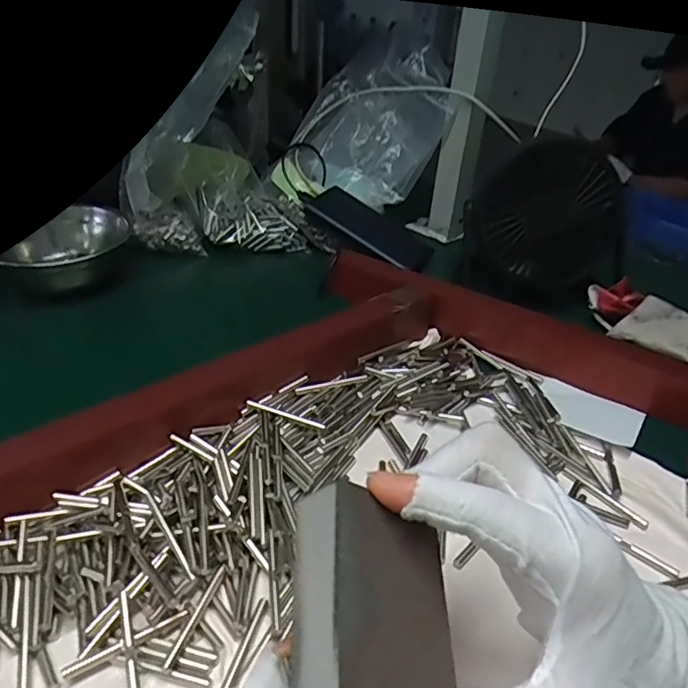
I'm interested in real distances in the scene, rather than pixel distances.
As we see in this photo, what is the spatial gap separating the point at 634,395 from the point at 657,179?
6.392 feet

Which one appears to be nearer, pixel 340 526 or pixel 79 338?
pixel 340 526

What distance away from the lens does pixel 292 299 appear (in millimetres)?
592

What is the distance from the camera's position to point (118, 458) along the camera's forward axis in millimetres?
330

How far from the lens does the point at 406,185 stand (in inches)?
24.78

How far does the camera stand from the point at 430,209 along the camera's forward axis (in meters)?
0.642

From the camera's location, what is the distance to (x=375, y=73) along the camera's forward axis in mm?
605

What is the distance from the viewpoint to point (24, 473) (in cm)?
30.4

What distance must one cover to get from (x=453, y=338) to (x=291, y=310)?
198 millimetres

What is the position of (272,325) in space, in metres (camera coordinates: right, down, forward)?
(-0.073, -0.019, 0.589)

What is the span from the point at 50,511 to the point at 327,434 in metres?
0.160

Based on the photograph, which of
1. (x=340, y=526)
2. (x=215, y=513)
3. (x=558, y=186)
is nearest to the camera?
(x=340, y=526)

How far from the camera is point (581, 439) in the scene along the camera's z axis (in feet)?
1.219

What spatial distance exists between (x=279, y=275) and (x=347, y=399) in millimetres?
235

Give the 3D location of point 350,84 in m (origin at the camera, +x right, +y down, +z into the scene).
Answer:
(0.007, -0.283, 0.623)

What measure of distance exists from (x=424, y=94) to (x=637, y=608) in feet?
1.695

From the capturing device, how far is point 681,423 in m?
0.390

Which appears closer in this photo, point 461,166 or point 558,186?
point 558,186

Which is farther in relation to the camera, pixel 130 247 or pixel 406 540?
pixel 130 247

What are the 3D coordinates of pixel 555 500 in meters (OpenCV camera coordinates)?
(0.072, 0.053, 0.195)

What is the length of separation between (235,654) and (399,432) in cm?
16.9

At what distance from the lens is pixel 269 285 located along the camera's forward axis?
1.939 feet

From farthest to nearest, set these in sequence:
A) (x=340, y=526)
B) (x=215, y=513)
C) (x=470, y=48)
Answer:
(x=470, y=48), (x=215, y=513), (x=340, y=526)
